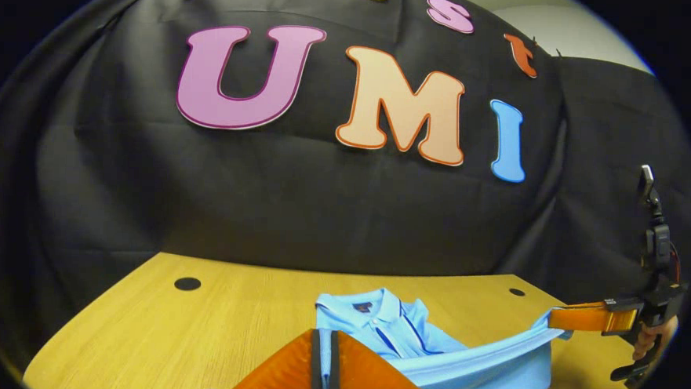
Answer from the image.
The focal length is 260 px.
Estimate the distance from the camera to the wooden table at pixel (173, 341).
Answer:
22.9 centimeters
What's the camera's distance to point (279, 80)?
Answer:
46.6 centimeters
What distance separates point (186, 101) from the camera?
Answer:
42.7 centimeters
